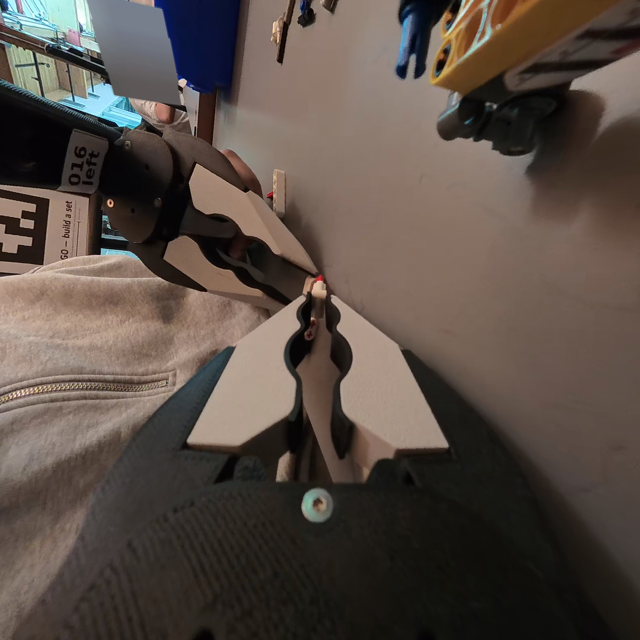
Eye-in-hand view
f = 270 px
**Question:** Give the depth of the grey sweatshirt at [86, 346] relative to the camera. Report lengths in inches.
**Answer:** It's about 9 inches away.

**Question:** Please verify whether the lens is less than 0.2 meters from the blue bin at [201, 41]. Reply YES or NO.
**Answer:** NO

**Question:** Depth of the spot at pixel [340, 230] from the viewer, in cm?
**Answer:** Around 15 centimeters.

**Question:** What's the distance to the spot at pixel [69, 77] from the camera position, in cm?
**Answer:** About 431 centimeters from the camera.

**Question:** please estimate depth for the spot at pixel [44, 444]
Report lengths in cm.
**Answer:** Maybe 18 centimeters.

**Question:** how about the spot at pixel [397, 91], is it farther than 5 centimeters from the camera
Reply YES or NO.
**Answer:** YES

